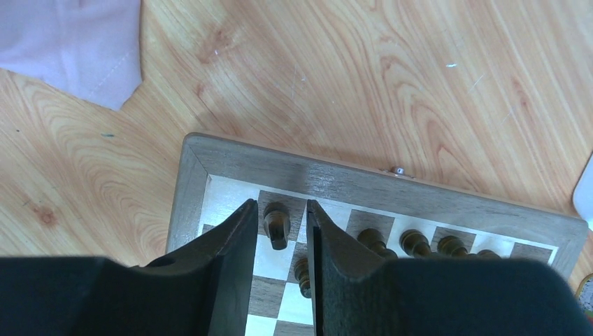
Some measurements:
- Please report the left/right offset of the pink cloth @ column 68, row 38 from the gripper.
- Left 0.126 m.
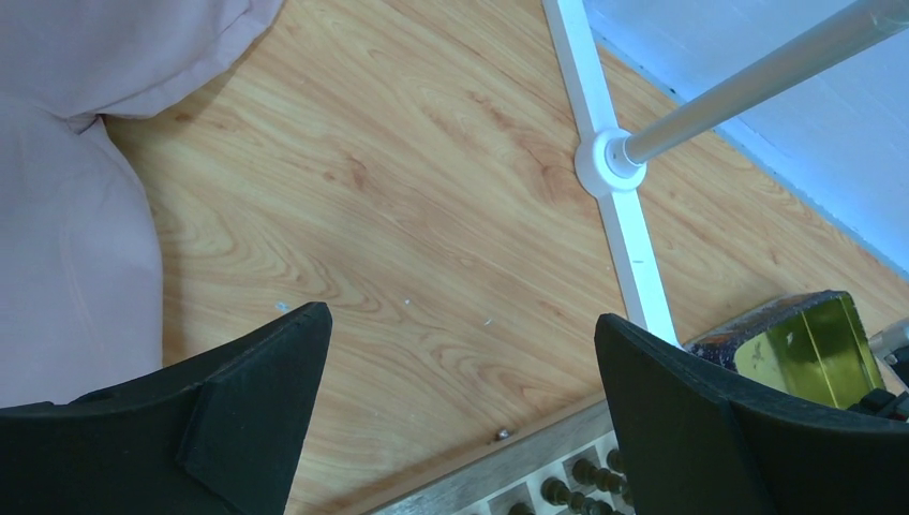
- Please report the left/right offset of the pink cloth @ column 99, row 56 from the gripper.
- Left 0.189 m.
